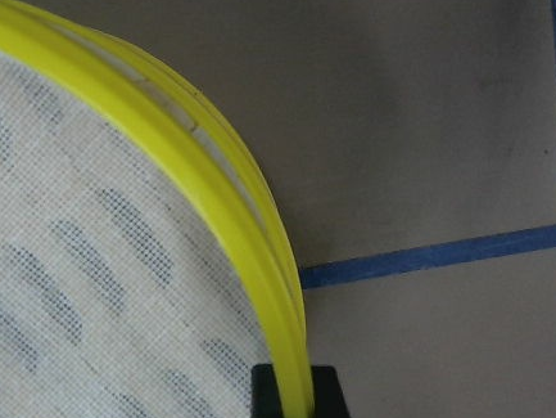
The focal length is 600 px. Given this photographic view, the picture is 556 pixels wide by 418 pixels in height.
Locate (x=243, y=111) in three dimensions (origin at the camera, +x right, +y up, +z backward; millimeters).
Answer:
(-14, 40, -240)

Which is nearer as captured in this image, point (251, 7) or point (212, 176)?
point (212, 176)

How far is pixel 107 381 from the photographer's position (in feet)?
0.535

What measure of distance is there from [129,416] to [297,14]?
0.158 metres

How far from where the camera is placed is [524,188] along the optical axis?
256 millimetres

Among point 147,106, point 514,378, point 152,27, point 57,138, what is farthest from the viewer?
point 514,378

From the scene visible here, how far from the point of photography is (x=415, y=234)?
0.257m

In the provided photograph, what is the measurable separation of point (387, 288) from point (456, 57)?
100 mm

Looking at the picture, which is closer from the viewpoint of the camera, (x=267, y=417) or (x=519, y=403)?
(x=267, y=417)

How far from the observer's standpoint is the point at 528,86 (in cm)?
24.7

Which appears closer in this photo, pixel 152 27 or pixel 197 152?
pixel 197 152

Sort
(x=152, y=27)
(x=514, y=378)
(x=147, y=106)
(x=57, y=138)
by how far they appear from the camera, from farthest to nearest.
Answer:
(x=514, y=378) > (x=152, y=27) > (x=57, y=138) > (x=147, y=106)

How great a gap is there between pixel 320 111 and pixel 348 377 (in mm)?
117

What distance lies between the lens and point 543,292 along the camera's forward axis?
0.875ft

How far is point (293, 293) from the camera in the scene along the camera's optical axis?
14.0cm

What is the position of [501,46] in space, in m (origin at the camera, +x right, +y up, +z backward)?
(0.090, 0.065, -0.243)

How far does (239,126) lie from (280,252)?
0.111 meters

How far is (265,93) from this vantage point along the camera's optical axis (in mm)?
239

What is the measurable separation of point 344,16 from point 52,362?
0.165 meters

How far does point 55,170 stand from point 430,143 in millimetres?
158

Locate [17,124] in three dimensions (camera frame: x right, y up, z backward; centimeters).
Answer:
(-6.2, 2.0, -13.9)

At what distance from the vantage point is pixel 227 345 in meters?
0.158

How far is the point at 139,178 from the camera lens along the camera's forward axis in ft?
0.474
